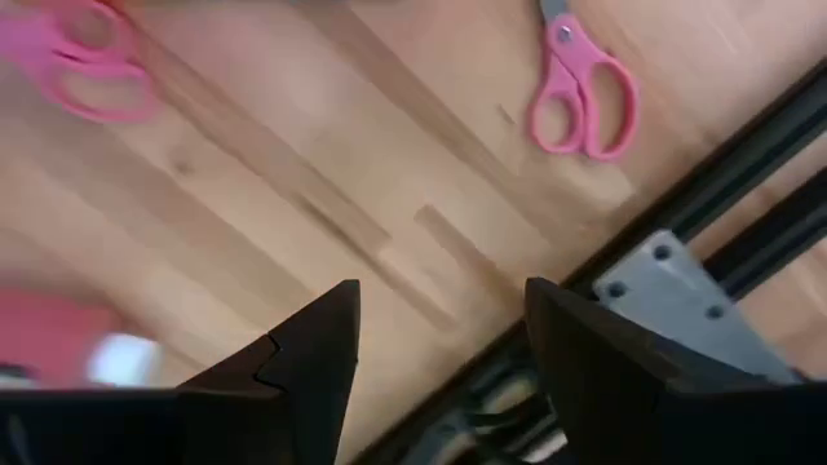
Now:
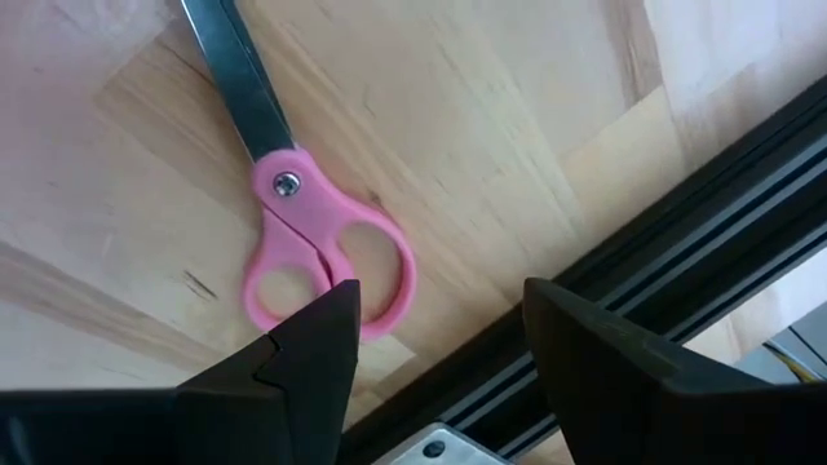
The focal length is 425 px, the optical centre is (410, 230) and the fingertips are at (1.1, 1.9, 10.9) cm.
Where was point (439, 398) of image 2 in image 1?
[658, 217]
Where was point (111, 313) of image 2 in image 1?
[456, 133]
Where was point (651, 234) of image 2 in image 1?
out of view
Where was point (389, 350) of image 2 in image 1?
[617, 183]
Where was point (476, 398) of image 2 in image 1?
[693, 210]
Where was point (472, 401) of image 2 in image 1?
[690, 212]
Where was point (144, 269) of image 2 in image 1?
[479, 102]
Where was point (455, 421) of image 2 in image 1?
[679, 231]
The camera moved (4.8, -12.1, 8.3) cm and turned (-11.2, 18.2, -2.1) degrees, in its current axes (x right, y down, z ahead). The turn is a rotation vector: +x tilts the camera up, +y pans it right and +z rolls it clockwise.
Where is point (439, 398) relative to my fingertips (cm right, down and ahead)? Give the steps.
Same point in image 1: (658, 217)
Lens distortion: small
Without the rotation = (658, 217) rotated by (11.2, -18.2, 2.1) degrees = (506, 144)
Disparity in y = 144 - 398 = -254 px
Pixels from centre = 144 - 230 = -86 px
Depth = (focal length * move down - pixels from centre * move ahead) / disparity = (425 * (-12.1) - (-86) * 8.3) / (-254) = (-5142.5 - (-713.8)) / (-254) = -4428.7 / (-254) = 17.4 cm
Right of the camera = (x - centre x) * depth / focal length = (439 - 410) * 17.4 / 425 = 1.2 cm
Down from the camera = (y - centre y) * depth / focal length = (398 - 230) * 17.4 / 425 = 6.9 cm
From the fingertips = (right, down, depth) - fingertips = (1.2, 6.9, 17.4) - (1.1, 1.9, 10.9) = (0.1, 5.0, 6.5) cm
Between the fingers? no
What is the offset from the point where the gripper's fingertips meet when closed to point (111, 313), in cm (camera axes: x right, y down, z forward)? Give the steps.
Same point in image 1: (456, 133)
Lens distortion: small
Without the rotation = (456, 133) rotated by (11.2, -18.2, 2.1) degrees = (323, 37)
Disparity in y = 37 - 313 = -276 px
Pixels from centre = 37 - 230 = -193 px
Depth = (focal length * move down - pixels from centre * move ahead) / disparity = (425 * (-12.1) - (-193) * 8.3) / (-276) = (-5142.5 - (-1601.9)) / (-276) = -3540.6 / (-276) = 12.8 cm
Right of the camera = (x - centre x) * depth / focal length = (111 - 410) * 12.8 / 425 = -9.0 cm
Down from the camera = (y - centre y) * depth / focal length = (313 - 230) * 12.8 / 425 = 2.5 cm
From the fingertips = (right, down, depth) - fingertips = (-9.0, 2.5, 12.8) - (1.1, 1.9, 10.9) = (-10.1, 0.6, 1.9) cm
Between the fingers? no
